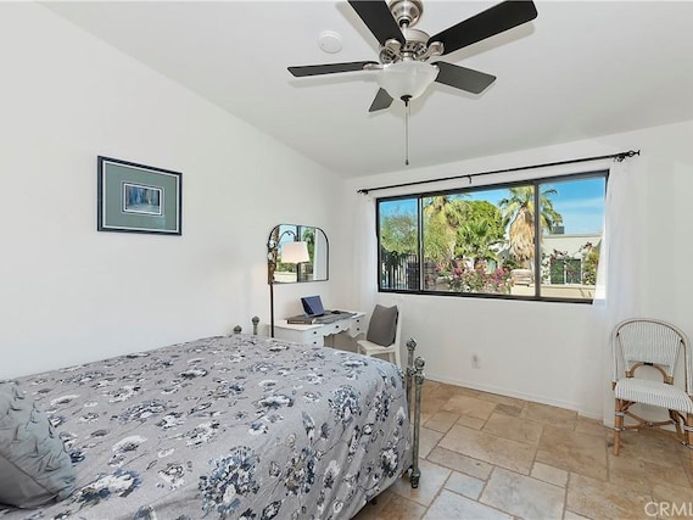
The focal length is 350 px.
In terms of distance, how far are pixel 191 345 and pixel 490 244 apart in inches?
109

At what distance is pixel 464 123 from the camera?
272 cm

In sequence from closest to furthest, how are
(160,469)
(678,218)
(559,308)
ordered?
(160,469) < (678,218) < (559,308)

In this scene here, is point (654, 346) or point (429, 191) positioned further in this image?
point (429, 191)

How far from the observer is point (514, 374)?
10.4 ft

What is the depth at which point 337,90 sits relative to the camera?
97.8 inches

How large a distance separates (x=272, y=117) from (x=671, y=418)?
3.82m

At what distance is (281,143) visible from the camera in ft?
11.4

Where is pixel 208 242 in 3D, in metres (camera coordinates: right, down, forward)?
(-1.11, -0.14, 2.89)

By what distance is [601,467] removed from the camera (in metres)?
2.09

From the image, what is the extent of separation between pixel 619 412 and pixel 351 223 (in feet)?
9.89

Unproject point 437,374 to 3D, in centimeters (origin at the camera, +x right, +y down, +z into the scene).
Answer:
(96, 119, 360)

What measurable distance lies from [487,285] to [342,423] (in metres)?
2.37

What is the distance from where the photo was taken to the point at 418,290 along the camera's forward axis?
151 inches

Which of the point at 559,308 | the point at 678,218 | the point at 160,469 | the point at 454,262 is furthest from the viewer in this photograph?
the point at 454,262

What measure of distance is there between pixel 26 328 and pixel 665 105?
162 inches

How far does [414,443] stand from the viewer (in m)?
1.99

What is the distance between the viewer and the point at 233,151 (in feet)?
10.0

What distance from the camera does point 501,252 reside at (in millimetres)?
3322

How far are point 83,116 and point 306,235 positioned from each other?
2069 millimetres

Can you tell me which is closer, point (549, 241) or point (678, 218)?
point (678, 218)

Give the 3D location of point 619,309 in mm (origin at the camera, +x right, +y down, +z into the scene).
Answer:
(2082, 380, 2568)

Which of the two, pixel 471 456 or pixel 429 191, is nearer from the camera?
pixel 471 456
